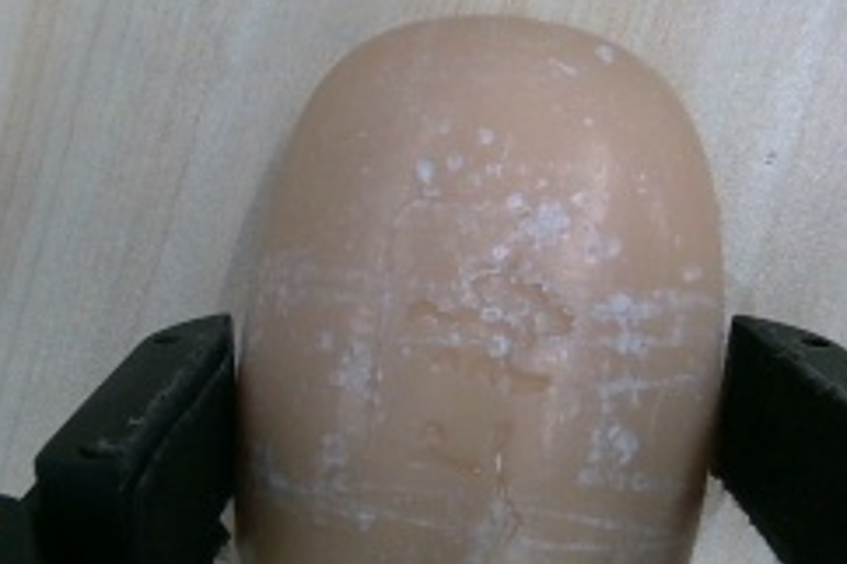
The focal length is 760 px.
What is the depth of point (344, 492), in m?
0.076
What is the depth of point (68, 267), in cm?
11.2
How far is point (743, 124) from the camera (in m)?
0.108
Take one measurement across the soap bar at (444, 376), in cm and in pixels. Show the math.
True size ~ 5.1 cm
Edges: (242, 367), (714, 390)
Size in the image = sqrt((714 - 242)**2 + (390 - 367)**2) = 473 px
